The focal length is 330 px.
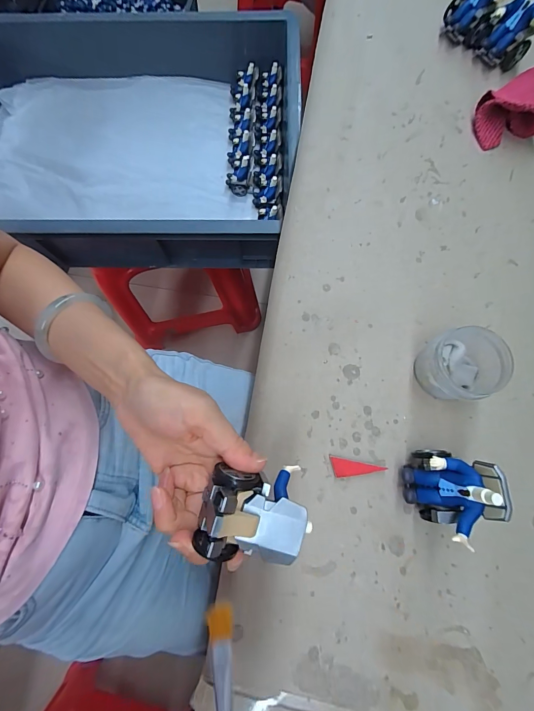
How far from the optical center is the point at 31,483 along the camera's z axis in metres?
0.268

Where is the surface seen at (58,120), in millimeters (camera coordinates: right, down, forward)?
(-416, -471, 636)

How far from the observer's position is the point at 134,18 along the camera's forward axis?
1.789 feet

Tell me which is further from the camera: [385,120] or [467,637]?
[385,120]

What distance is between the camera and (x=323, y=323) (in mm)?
296

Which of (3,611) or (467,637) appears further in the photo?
(3,611)

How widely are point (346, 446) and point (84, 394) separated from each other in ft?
0.845

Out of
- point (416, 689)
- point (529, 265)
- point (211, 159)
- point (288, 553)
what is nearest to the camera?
point (288, 553)

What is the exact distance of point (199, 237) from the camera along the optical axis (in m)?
0.452

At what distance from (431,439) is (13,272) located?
38.9cm

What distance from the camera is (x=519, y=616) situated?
0.825 ft

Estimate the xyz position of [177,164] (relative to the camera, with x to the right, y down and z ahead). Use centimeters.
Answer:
(-16.8, -36.0, 60.7)

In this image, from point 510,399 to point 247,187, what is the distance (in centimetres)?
50.2

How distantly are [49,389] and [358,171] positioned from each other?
37.4 centimetres

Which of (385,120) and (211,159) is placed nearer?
(385,120)

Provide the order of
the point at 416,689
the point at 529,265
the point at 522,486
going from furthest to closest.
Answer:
the point at 529,265
the point at 522,486
the point at 416,689

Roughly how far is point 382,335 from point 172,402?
0.624ft

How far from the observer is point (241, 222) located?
44.4 cm

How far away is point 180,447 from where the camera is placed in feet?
0.765

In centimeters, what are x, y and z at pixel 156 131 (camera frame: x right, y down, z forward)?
(-21.7, -44.0, 62.7)

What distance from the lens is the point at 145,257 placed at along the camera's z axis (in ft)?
1.731

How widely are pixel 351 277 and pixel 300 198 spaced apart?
9.7cm

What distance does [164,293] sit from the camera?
112.0 centimetres
